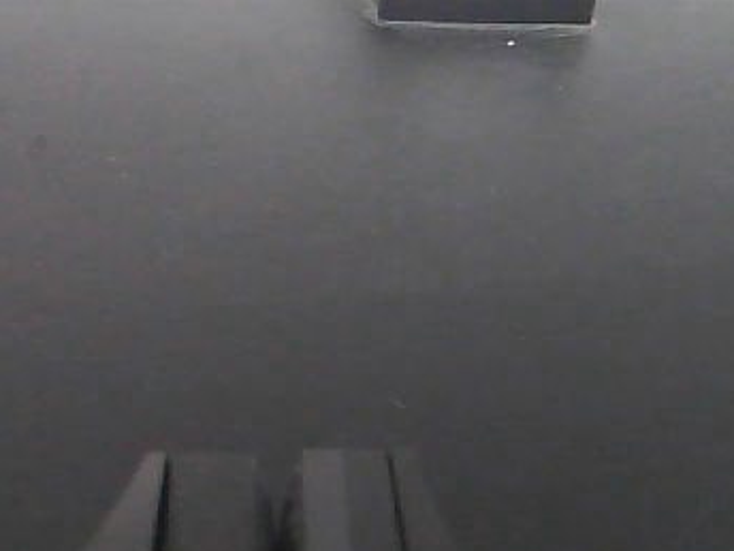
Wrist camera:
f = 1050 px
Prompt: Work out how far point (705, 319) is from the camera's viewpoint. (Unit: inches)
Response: 17.2

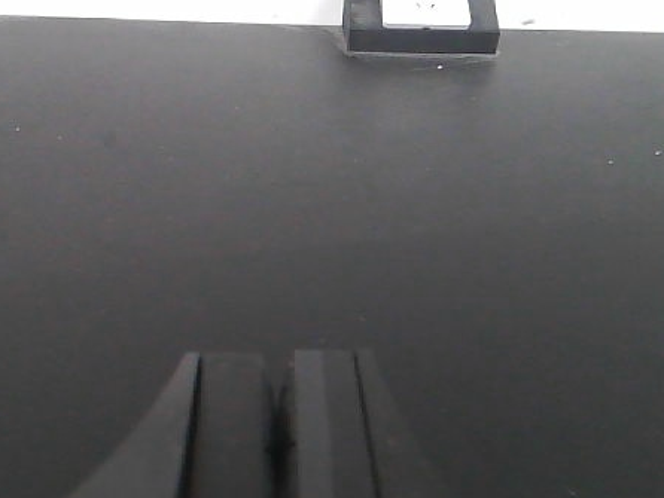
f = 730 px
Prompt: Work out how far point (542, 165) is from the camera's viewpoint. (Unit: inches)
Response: 21.1

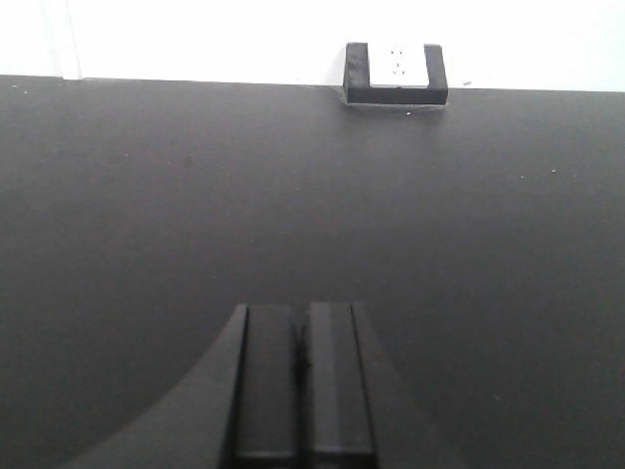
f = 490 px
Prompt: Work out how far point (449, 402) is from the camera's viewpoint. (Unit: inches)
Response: 11.3

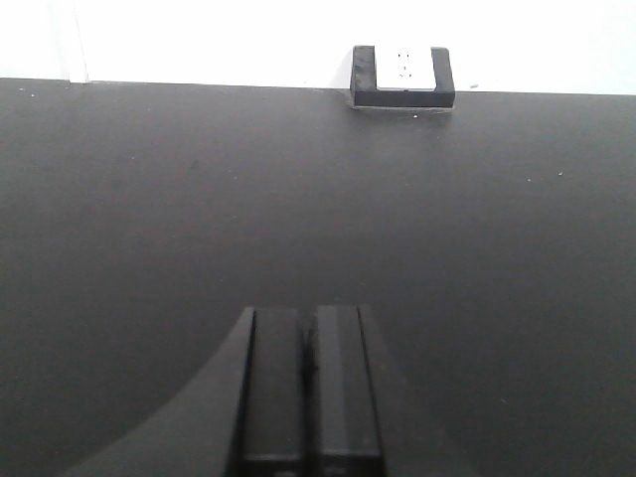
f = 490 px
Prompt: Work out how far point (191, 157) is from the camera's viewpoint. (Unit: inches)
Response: 22.1

